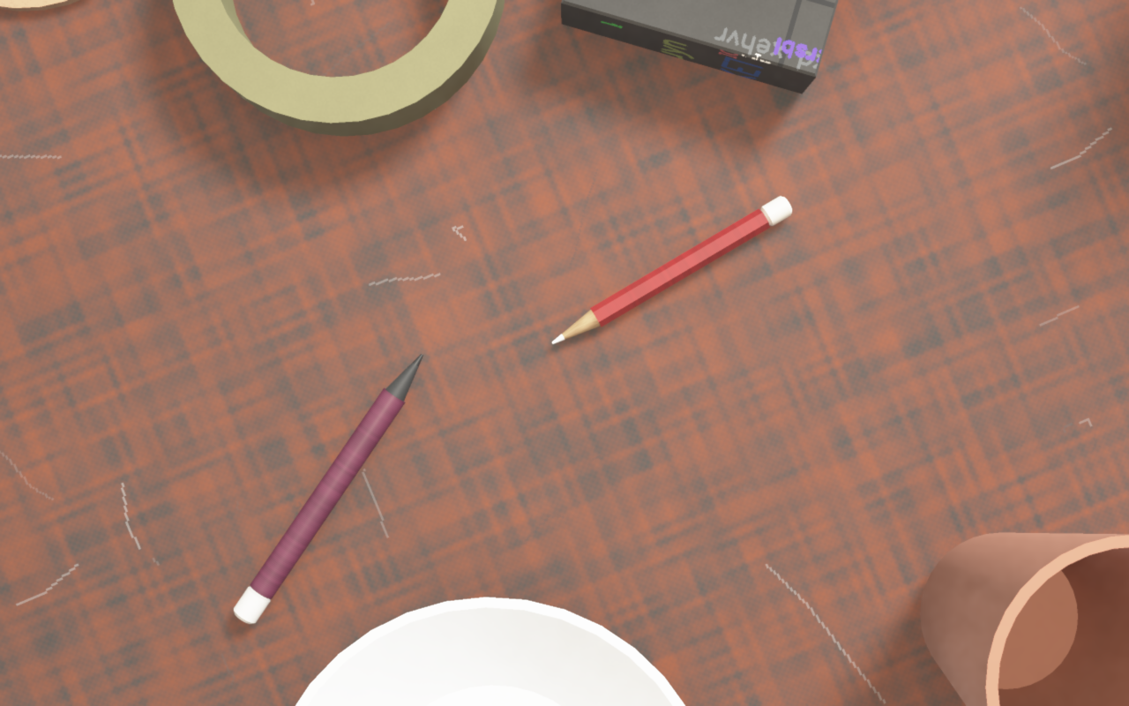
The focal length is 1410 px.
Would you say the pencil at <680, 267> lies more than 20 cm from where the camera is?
Yes.
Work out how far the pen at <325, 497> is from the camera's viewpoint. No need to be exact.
45 cm.
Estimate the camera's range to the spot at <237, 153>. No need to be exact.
About 46 cm.
